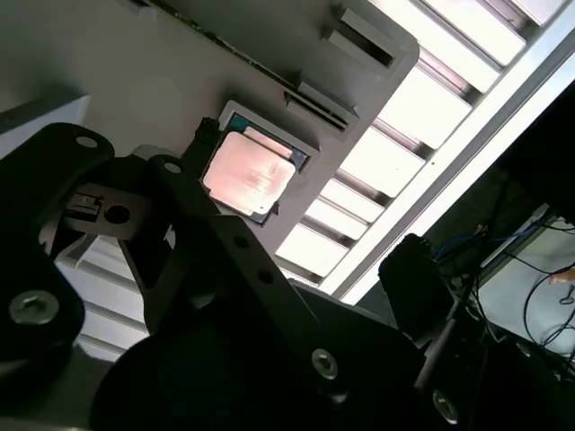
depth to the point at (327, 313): 9 cm
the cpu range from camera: 20 cm
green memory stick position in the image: no green memory stick in this image
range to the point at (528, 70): 19 cm
